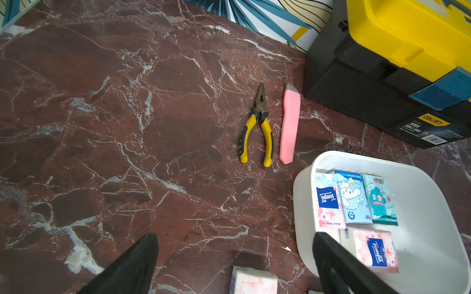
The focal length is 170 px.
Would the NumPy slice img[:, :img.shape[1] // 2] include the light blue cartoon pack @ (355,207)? No.
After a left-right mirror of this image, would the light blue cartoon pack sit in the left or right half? Left.
